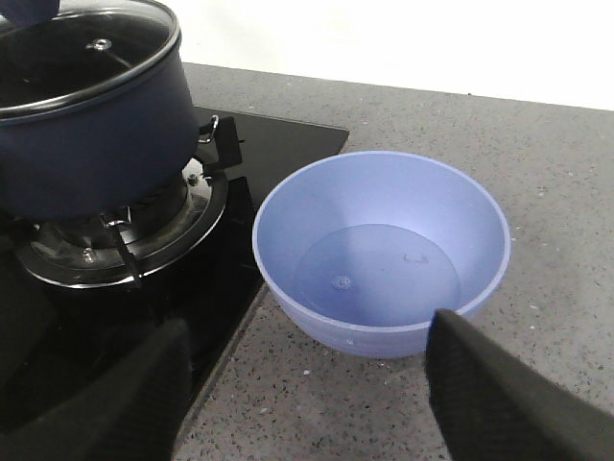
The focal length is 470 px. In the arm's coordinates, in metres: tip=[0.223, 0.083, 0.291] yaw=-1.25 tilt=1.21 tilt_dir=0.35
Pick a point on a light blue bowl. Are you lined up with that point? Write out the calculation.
Light blue bowl: pixel (382, 249)
Spot straight below the gripper: below the picture
Offset right in the picture ~ 0.041 m
Offset up in the picture ~ 0.171 m
Picture right, in the arm's axes = (cos(yaw), sin(yaw)) = (cos(-1.25), sin(-1.25)) = (0.315, -0.949)
Picture up, in the arm's axes = (-sin(yaw), cos(yaw)) = (0.949, 0.315)
Move = offset right * picture right + offset up * picture up = 0.041 * (0.315, -0.949) + 0.171 * (0.949, 0.315) = (0.175, 0.015) m
Target = tip + move = (0.223, 0.083) + (0.175, 0.015) = (0.398, 0.098) m
Length of the move = sqrt(0.175**2 + 0.015**2) = 0.176 m
Lined up (within 0.02 m)? 0.176 >= 0.02, so no
